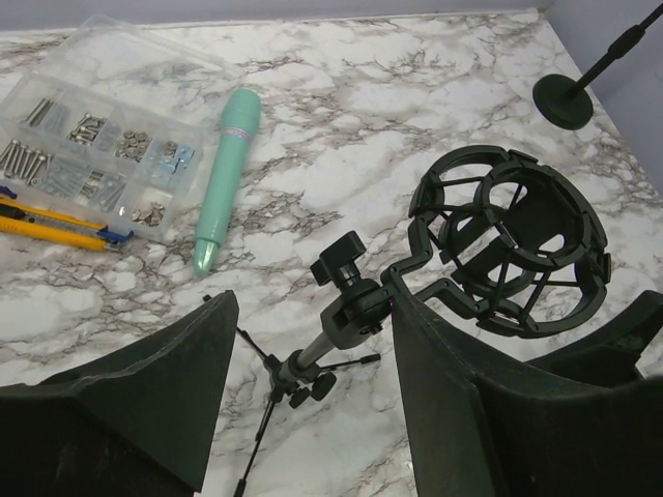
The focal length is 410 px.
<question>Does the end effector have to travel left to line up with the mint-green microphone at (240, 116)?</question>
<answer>Yes</answer>
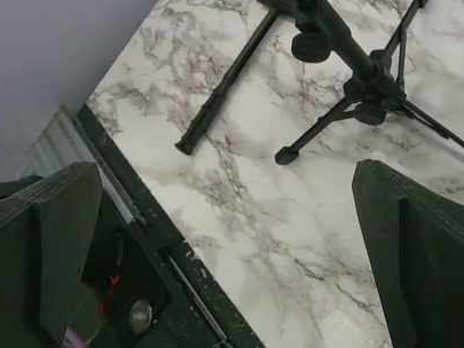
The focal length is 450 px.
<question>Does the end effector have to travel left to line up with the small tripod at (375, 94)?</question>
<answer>No</answer>
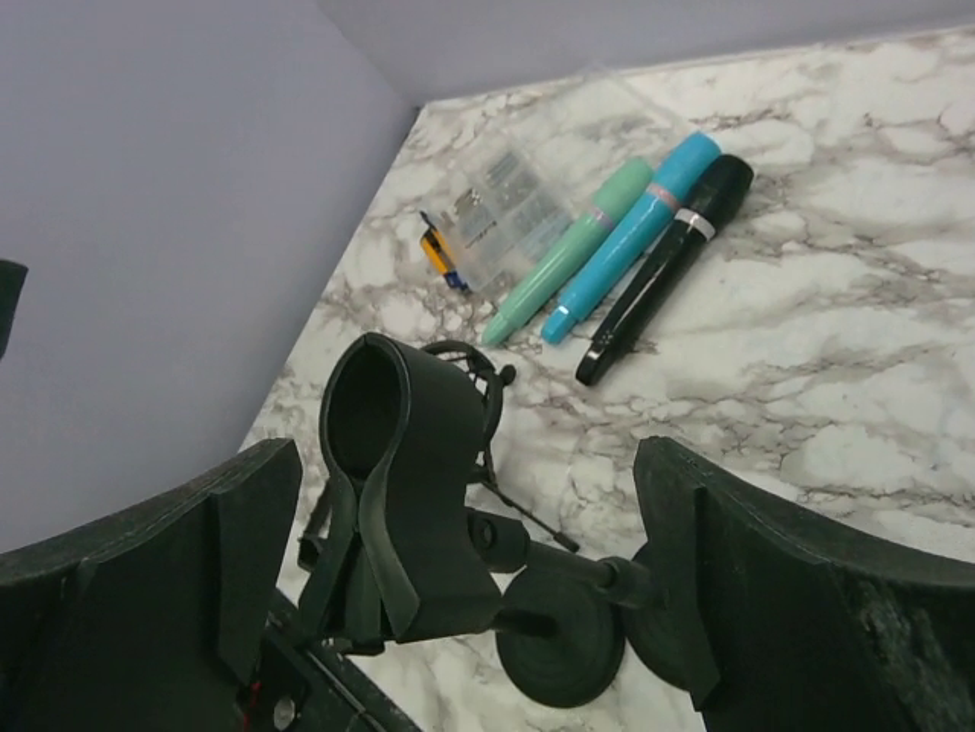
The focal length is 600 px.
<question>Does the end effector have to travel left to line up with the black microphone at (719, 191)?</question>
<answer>No</answer>
